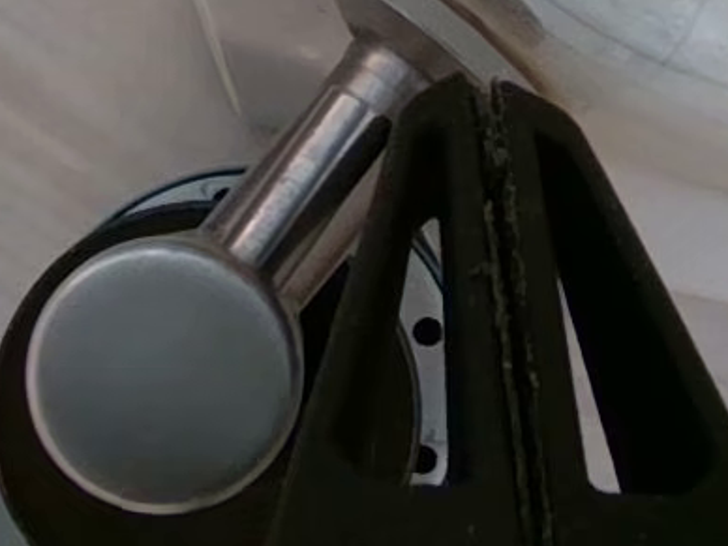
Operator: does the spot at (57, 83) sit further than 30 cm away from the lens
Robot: yes
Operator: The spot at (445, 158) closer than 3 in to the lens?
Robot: no
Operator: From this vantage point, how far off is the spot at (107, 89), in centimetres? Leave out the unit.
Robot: 36.7
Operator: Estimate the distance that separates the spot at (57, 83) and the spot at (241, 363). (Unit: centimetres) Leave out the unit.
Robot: 28.7
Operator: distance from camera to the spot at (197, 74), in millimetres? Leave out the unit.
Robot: 369
